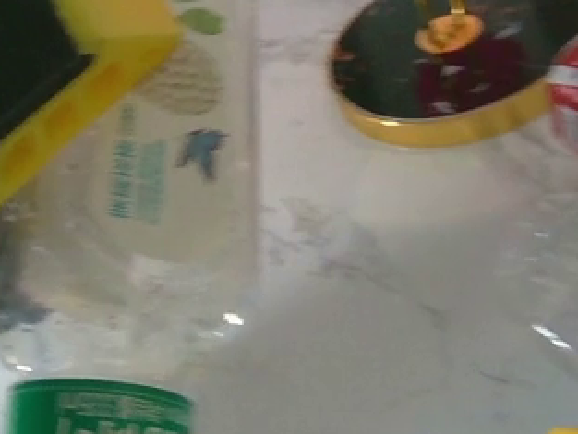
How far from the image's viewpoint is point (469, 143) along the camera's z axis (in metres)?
0.414

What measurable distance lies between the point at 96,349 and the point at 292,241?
27.5 centimetres

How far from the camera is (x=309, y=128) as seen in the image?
0.472 meters

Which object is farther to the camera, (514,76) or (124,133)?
(514,76)

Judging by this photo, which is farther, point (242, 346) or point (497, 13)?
point (497, 13)

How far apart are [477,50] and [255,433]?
247 millimetres

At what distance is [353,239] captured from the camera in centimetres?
39.9

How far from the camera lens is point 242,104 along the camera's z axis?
16.8 cm

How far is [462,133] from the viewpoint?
410 mm

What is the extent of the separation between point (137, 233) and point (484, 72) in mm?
314

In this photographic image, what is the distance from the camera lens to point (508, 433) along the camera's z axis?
1.005ft

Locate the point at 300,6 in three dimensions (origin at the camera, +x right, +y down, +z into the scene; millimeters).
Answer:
(8, -166, 574)

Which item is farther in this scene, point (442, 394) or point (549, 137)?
point (549, 137)

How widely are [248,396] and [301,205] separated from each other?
121 millimetres

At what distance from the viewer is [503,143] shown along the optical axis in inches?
16.00

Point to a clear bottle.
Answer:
[143, 196]

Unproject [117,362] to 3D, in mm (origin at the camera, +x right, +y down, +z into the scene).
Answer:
(-35, 29, 144)

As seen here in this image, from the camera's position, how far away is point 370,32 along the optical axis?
18.92 inches
